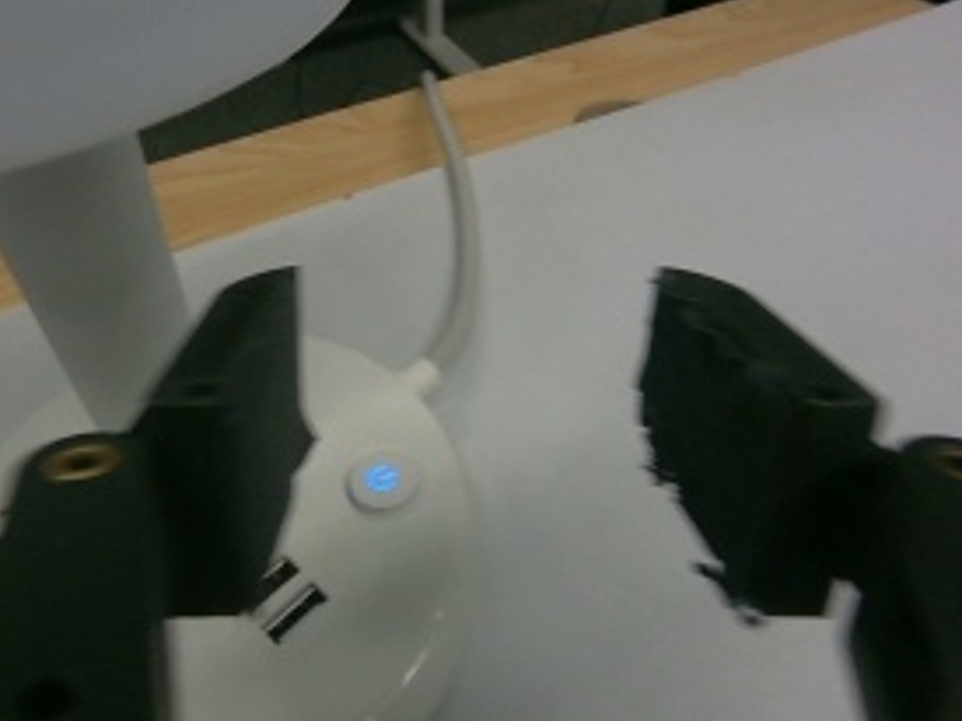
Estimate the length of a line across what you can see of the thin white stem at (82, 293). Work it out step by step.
Real size ≈ 2.1 cm
Opposite edges: (31, 309), (172, 266)
Size in pixels = sqrt((172 - 31)^2 + (309 - 266)^2) = 147 px
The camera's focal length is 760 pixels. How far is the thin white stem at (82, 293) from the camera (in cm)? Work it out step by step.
Depth = focal length * real size / size in pixels = 760 * 2.1 / 147 = 10.9 cm
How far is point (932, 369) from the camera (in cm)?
22.6
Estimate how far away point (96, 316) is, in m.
0.112
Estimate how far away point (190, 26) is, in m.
0.067
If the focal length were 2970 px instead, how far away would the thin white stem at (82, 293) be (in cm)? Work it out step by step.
Depth = focal length * real size / size in pixels = 2970 * 2.1 / 147 = 42.4 cm
